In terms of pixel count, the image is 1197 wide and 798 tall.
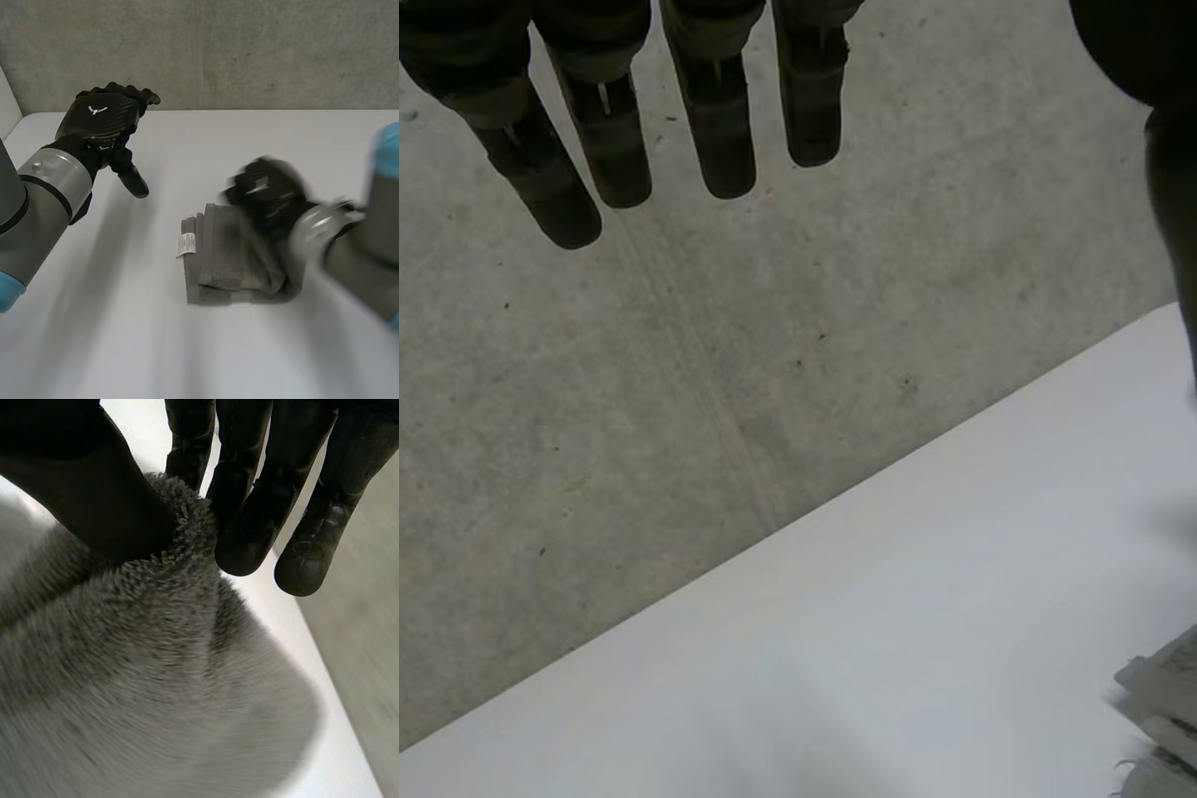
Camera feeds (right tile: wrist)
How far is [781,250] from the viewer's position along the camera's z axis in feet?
2.257

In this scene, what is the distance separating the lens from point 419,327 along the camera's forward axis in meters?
0.570

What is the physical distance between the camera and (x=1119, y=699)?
30.2cm

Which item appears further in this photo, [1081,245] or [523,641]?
[1081,245]

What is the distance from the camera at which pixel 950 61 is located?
29.63 inches

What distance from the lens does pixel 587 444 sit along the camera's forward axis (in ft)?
2.055

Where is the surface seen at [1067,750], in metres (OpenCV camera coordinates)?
(0.123, 0.160, 0.288)

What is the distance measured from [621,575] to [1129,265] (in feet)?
2.500

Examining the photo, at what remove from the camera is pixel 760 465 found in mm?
693

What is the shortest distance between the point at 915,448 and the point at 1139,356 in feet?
0.913

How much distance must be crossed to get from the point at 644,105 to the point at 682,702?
1.718 feet

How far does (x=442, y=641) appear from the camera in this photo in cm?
59.2

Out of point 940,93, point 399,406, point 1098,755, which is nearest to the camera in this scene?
point 1098,755

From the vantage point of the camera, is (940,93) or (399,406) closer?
(399,406)

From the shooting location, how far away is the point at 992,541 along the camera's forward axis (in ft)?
1.599

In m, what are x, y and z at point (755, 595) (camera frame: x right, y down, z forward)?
(-0.037, 0.173, 0.574)

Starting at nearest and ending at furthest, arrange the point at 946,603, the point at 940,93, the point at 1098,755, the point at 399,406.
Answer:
the point at 1098,755 → the point at 946,603 → the point at 399,406 → the point at 940,93

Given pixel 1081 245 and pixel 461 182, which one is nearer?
pixel 461 182

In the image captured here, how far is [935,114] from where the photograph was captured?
2.457 ft

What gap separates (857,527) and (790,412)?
151mm

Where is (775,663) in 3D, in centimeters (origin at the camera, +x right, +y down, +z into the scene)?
(-1.6, 18.7, 45.8)

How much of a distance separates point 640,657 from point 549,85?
1.640 ft

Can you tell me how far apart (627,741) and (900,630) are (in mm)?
200
